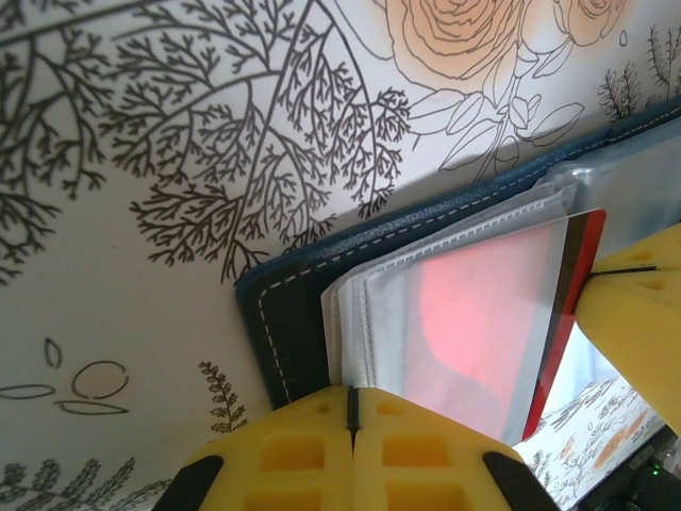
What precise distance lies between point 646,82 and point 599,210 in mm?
50

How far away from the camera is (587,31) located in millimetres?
93

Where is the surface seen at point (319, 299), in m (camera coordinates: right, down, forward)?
(-0.004, 0.008, 0.076)

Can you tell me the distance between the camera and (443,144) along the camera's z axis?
0.271 feet

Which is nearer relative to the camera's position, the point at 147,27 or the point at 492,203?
the point at 147,27

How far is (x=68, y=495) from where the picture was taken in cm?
6.8

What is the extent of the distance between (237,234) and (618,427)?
340 millimetres

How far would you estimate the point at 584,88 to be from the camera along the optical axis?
102 mm

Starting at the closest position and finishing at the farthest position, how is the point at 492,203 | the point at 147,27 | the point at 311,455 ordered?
the point at 147,27 < the point at 311,455 < the point at 492,203

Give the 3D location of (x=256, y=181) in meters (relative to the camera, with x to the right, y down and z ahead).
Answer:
(-0.013, -0.011, 0.064)

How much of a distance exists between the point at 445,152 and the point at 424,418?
52 millimetres

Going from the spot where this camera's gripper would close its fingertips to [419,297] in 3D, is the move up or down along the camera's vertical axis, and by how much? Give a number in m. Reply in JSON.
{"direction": "up", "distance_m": 0.026}

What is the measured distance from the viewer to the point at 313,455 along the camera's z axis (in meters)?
0.070

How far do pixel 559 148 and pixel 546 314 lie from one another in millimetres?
43

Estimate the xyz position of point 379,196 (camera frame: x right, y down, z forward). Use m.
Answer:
(0.007, -0.011, 0.079)

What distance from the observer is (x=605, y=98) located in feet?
0.358

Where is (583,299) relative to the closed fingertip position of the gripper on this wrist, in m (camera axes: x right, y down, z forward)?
(0.062, -0.023, 0.016)

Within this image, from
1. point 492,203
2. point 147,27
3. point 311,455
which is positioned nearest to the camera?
point 147,27

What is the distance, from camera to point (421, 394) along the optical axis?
0.101 m

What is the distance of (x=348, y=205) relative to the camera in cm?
7.6

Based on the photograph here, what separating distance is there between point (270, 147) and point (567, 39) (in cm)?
7.4

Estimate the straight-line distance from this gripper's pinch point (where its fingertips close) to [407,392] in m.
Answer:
0.014

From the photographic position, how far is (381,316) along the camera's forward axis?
0.272ft

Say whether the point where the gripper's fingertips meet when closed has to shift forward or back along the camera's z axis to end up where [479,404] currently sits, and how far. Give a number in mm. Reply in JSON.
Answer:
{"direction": "forward", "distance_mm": 23}

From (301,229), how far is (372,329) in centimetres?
2.6

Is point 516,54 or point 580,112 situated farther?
point 580,112
